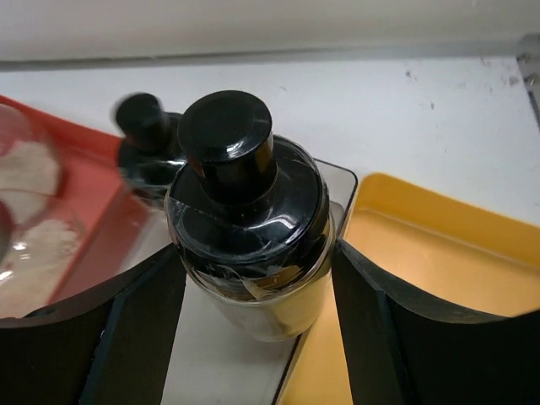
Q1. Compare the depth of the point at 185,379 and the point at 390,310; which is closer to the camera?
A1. The point at 390,310

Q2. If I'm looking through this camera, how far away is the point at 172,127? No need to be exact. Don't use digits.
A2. Nineteen centimetres

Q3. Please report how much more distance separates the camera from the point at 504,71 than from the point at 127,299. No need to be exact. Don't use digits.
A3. Twenty-five centimetres

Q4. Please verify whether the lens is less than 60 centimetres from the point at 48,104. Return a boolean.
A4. True

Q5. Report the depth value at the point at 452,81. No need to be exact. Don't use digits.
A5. Thirty-four centimetres

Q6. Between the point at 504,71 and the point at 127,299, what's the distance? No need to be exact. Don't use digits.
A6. Forty-one centimetres

